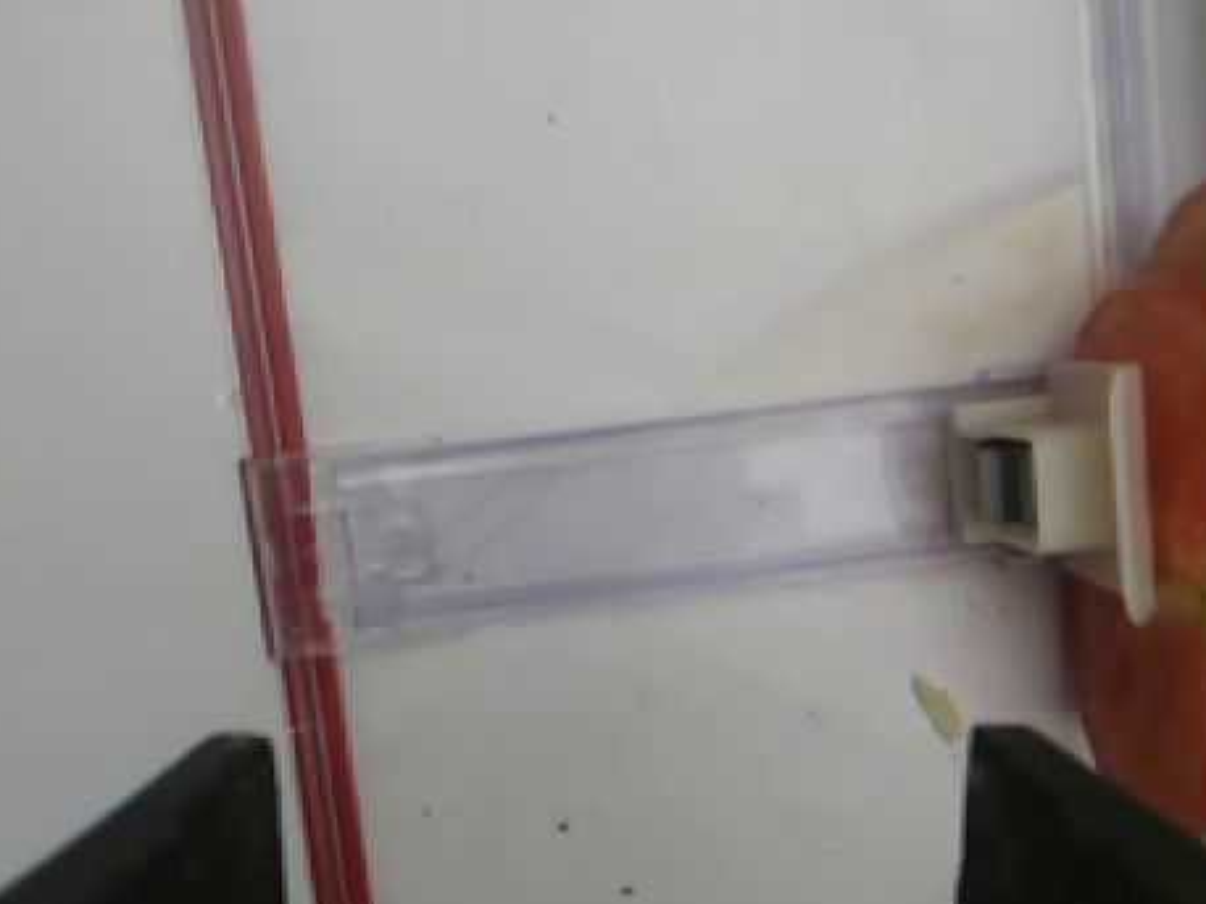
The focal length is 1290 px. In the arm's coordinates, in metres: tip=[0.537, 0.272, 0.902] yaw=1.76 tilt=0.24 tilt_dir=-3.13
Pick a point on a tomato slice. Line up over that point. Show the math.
Tomato slice: pixel (1175, 691)
Going straight down, the gripper lands at: (583, 575)
Offset right in the picture ≈ 0.093 m
Offset up in the picture ≈ -0.012 m
Picture right, in the arm's axes = (cos(yaw), sin(yaw)) = (cos(1.76), sin(1.76)) = (-0.188, 0.982)
Picture up, in the arm's axes = (-sin(yaw), cos(yaw)) = (-0.982, -0.188)
Move = offset right × picture right + offset up × picture up = 0.093 × (-0.188, 0.982) + (-0.012) × (-0.982, -0.188) = (-0.006, 0.094) m
Target = tip + move = (0.537, 0.272) + (-0.006, 0.094) = (0.531, 0.366) m
Length of the move = √((-0.006)² + 0.094²) = 0.094 m
Lined up already (within 0.02 m)? 0.094 ≥ 0.02, so no
